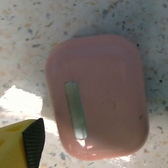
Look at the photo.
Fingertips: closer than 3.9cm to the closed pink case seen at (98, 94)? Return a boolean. true
